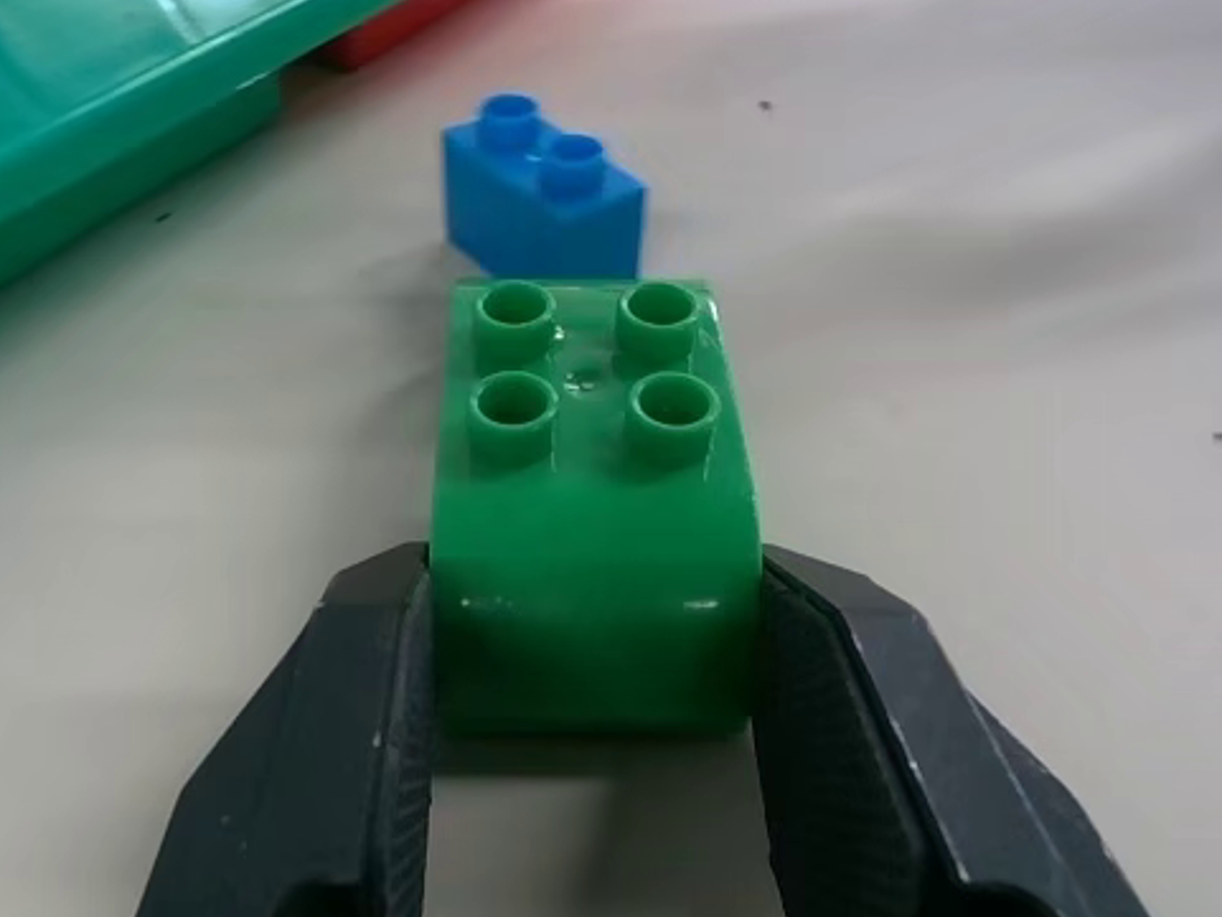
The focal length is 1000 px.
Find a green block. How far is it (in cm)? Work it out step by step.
Pixel: (593, 504)
Edge pixels: (433, 508), (758, 508)
Apparent span = 758 - 433 = 325 px
True span ~ 3.2 cm
Depth = focal length * true span / apparent span = 1000 * 3.2 / 325 = 9.8 cm
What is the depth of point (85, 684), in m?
0.107
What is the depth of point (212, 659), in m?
0.104
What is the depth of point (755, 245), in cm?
16.2
